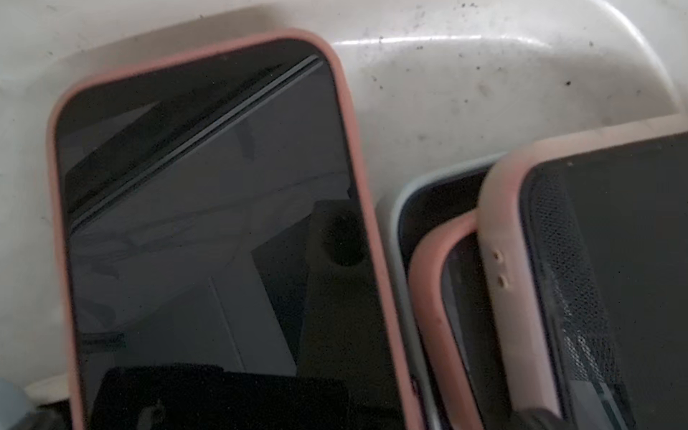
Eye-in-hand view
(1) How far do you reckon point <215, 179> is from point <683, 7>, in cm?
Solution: About 12.2cm apart.
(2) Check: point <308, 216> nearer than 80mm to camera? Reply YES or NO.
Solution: NO.
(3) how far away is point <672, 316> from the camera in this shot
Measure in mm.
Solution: Looks like 124mm.
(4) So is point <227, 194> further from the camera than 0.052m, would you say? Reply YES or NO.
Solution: YES.
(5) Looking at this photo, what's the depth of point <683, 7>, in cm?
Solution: Roughly 12.7cm from the viewpoint.
